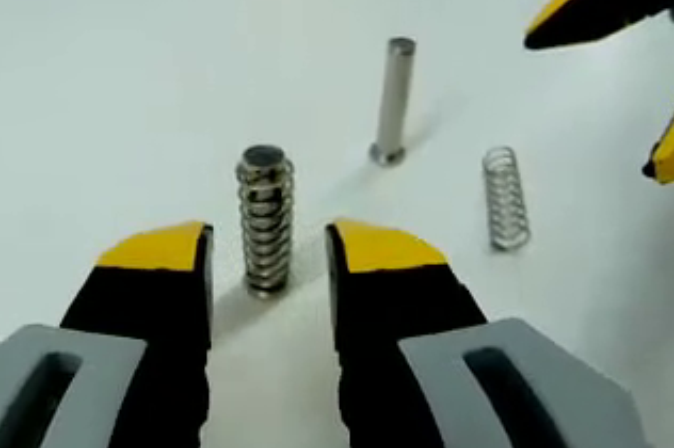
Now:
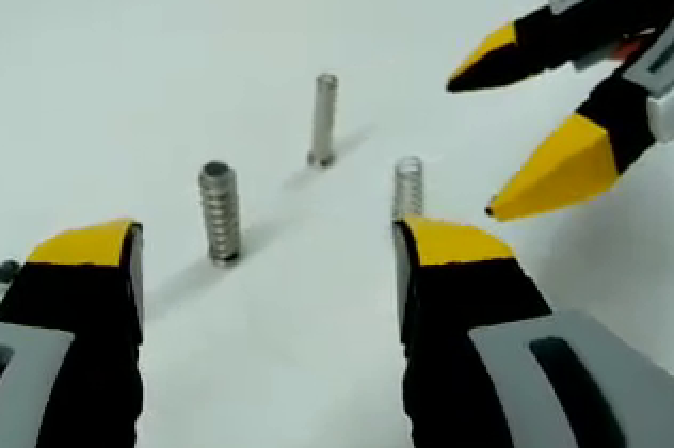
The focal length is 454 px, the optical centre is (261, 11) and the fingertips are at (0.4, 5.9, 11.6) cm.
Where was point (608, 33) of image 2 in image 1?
out of view
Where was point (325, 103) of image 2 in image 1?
[398, 76]
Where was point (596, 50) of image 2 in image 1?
out of view
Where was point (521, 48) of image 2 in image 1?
out of view
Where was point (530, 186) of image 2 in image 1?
out of view
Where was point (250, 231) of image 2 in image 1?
[302, 247]
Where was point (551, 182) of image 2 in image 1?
out of view
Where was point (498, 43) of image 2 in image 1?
out of view
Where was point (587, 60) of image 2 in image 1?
out of view
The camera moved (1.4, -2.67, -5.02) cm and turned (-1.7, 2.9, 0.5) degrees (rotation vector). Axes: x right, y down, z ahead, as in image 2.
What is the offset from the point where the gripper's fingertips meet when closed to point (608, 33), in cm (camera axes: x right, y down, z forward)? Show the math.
Same point in image 1: out of view, so can't triangulate
Depth by eye ≈ 17.4 cm
Right of the camera ≈ 17.0 cm
Down from the camera ≈ 1.0 cm
Offset = (right, down, depth) - fingertips = (17.0, 1.0, 17.4) - (0.4, 5.9, 11.6) = (16.6, -4.9, 5.8) cm
Between the fingers? no
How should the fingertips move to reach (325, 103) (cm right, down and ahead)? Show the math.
Same point in image 1: (398, 76)
Lens distortion: too large to triangulate
Depth by eye ≈ 23.9 cm
Right of the camera = (x - centre x) · depth / focal length = (325 - 261) · 23.9 / 454 = 3.4 cm
Down from the camera = (y - centre y) · depth / focal length = (103 - 11) · 23.9 / 454 = 4.8 cm
Offset = (right, down, depth) - fingertips = (3.4, 4.8, 23.9) - (0.4, 5.9, 11.6) = (3.0, -1.1, 12.3) cm
Between the fingers? no
